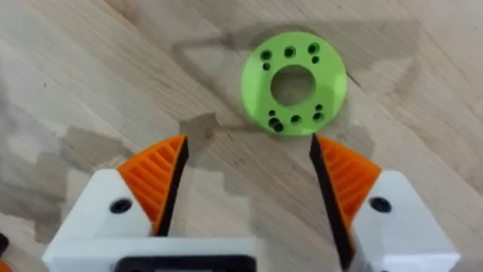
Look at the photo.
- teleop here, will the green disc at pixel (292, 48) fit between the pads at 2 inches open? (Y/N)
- N
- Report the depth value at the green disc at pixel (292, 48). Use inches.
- 9.0 inches
